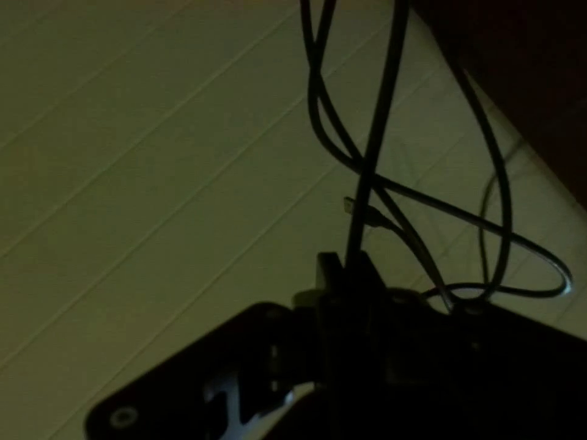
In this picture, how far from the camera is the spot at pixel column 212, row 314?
45.6 cm
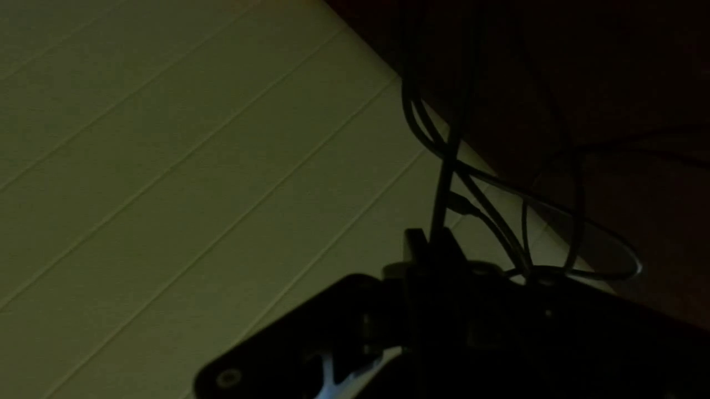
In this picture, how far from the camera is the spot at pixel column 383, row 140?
43.8 cm
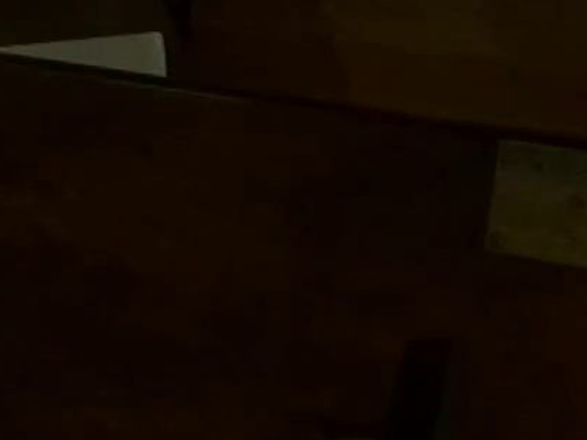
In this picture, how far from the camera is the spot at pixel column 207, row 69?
138.9 cm
